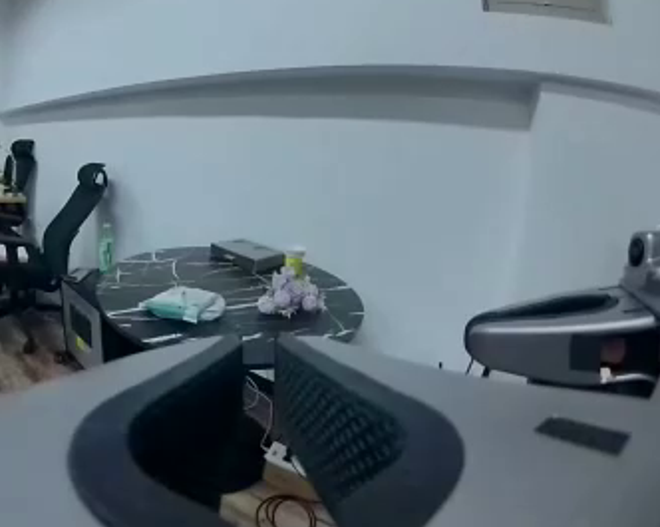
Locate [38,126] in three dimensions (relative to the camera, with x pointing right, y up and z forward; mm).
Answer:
(-2689, 1173, 1760)

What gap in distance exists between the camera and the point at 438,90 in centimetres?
96.2

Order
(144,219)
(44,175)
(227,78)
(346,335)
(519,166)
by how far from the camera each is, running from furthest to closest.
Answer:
1. (44,175)
2. (144,219)
3. (227,78)
4. (519,166)
5. (346,335)

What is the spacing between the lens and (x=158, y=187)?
4.639 feet

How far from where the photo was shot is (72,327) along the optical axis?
1088 millimetres

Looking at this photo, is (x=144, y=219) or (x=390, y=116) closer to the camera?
(x=390, y=116)

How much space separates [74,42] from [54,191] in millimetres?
1262

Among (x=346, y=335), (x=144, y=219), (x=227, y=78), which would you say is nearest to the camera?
(x=346, y=335)

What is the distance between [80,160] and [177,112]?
1087 mm

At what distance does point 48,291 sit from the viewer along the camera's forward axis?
128.0 centimetres

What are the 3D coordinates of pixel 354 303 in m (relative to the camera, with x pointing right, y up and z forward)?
(0.076, -0.120, 0.943)

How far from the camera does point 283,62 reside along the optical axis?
938 mm

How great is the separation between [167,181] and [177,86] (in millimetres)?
519

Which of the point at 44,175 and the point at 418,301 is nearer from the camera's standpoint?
the point at 418,301

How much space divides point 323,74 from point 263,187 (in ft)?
1.74

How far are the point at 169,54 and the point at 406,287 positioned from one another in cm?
148.2

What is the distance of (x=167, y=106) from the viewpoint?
4.251 feet

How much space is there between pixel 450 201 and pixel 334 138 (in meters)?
0.48

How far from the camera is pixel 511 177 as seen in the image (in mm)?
968

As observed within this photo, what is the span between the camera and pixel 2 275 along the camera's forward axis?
955mm

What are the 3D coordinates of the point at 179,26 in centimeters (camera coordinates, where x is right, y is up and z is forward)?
(-67.6, 111.6, 101.3)

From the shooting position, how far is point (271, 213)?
1238mm

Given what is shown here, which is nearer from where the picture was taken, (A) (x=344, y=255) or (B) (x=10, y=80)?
(A) (x=344, y=255)
